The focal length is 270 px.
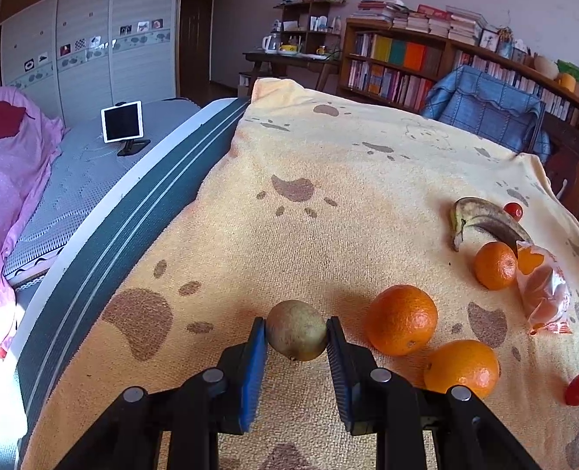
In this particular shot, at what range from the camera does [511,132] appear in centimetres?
79.2

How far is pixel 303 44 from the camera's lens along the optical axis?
2.00 meters

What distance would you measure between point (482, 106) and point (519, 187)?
2.868 feet

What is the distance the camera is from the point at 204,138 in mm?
338

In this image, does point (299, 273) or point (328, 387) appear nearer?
point (328, 387)

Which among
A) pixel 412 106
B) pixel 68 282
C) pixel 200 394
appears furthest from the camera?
pixel 412 106

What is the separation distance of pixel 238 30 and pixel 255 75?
1.67m

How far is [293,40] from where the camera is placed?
7.021ft

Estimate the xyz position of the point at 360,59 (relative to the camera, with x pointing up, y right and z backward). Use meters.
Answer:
(1.267, 0.491, -1.576)

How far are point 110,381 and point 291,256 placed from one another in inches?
5.41

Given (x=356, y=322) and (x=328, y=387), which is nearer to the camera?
(x=328, y=387)

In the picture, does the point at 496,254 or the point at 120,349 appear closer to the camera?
the point at 120,349

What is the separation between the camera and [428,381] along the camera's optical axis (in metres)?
0.11

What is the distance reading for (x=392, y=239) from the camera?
0.21 m

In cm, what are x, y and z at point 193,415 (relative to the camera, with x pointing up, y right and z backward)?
(-4.6, -2.6, -5.5)

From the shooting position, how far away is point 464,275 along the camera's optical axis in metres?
0.18

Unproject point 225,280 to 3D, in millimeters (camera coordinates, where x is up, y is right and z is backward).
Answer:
(-28, -39, -160)

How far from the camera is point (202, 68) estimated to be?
4.20m

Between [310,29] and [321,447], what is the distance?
2.60 m

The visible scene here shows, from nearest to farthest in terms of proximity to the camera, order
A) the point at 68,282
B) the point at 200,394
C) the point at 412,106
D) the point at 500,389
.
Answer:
1. the point at 200,394
2. the point at 500,389
3. the point at 68,282
4. the point at 412,106

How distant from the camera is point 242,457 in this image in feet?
0.28

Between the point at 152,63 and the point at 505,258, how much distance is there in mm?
3615

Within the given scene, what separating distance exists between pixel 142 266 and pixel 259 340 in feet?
0.32
